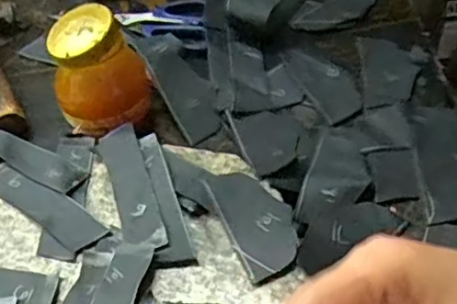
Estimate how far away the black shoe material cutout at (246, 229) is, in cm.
42.0
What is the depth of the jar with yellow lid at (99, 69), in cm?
49.2
